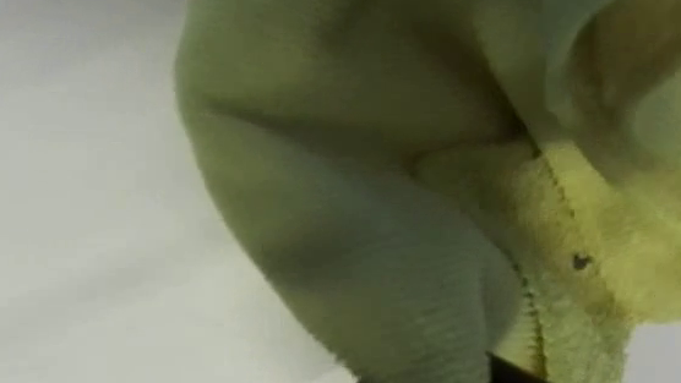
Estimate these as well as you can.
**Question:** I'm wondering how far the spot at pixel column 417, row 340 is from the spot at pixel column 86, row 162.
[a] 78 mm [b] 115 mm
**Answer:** [b] 115 mm

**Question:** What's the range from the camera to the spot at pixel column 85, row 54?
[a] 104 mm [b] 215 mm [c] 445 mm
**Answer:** [b] 215 mm

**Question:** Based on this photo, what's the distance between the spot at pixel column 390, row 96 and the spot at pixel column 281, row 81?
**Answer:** 23 mm

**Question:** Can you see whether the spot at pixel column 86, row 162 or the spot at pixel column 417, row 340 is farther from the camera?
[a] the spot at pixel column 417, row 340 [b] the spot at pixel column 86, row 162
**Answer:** [b] the spot at pixel column 86, row 162

